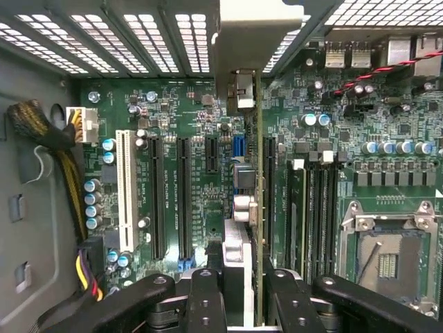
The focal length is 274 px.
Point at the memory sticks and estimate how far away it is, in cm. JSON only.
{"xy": [296, 215], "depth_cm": 18.7}
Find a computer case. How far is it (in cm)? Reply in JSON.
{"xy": [138, 34], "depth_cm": 12.1}
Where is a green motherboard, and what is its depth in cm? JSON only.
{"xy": [181, 124], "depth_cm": 20.0}
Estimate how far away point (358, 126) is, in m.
0.203
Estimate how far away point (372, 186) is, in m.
0.206
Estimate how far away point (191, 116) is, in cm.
20.0
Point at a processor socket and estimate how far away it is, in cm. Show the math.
Pixel: (387, 257)
Endpoints: (338, 253), (438, 257)
Apparent size = √((438 − 338)² + (257 − 253)²) = 100 px
Actual size ≈ 7.9 cm
Depth = focal length × actual size ÷ apparent size = 274 × 7.9 ÷ 100 = 21.6 cm
